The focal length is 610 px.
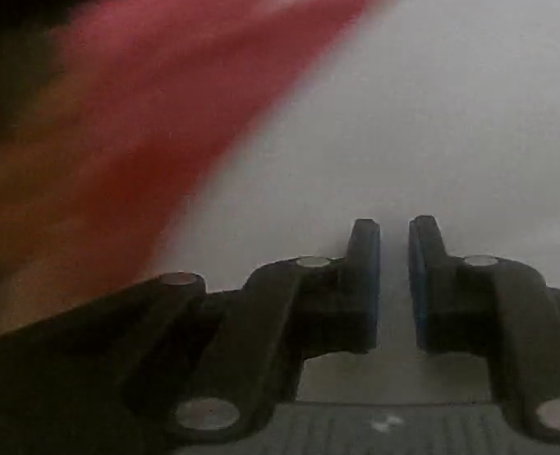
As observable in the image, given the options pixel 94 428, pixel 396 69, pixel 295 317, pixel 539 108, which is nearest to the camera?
pixel 94 428

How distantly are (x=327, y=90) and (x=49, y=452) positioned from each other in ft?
0.468

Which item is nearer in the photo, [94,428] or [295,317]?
[94,428]

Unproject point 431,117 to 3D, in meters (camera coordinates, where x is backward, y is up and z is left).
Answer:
(-0.156, 0.029, -0.040)

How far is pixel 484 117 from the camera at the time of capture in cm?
15.0

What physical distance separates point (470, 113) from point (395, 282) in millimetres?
55

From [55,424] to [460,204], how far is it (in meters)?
0.102

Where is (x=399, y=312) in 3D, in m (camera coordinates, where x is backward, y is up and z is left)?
(-0.119, -0.017, -0.023)

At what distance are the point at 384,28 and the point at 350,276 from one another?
118mm

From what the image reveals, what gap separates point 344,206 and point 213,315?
0.223 feet

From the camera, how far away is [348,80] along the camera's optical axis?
0.582 ft

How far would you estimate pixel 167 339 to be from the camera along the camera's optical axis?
78mm

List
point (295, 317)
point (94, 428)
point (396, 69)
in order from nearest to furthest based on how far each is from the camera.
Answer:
1. point (94, 428)
2. point (295, 317)
3. point (396, 69)

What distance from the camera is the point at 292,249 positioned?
146 mm

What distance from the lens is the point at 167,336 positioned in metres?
0.078

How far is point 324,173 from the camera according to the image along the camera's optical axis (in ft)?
0.510

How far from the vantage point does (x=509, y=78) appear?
15.5 centimetres

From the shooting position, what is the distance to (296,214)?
0.151 meters

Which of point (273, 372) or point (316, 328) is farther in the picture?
point (316, 328)

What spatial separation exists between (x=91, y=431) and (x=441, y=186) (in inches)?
4.10

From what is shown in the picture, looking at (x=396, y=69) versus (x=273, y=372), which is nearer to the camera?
(x=273, y=372)

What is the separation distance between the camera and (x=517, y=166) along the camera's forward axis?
0.136 metres

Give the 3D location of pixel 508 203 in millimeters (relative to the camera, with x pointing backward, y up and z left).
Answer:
(-130, 4, -51)
